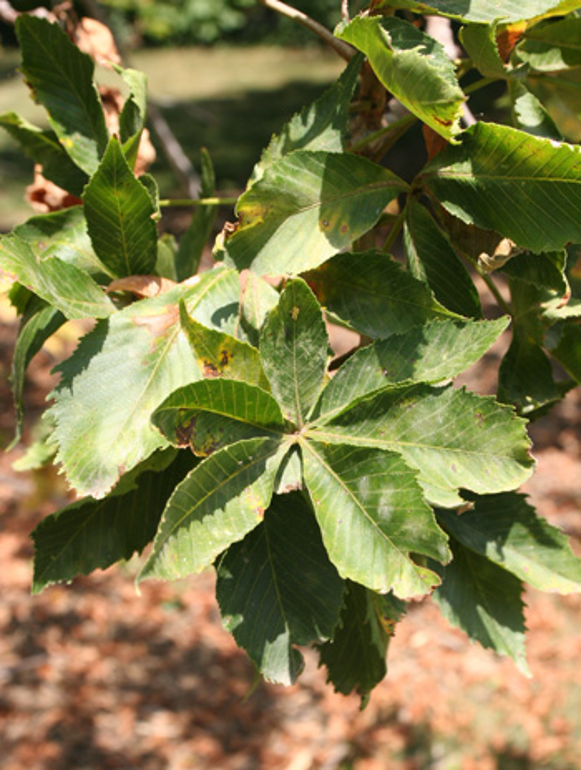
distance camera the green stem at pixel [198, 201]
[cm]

70.6 centimetres

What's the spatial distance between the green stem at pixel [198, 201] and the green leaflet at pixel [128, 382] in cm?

16.4 centimetres

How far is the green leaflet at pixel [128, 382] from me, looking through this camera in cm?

58.2 centimetres

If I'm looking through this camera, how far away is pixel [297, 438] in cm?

57.6 centimetres

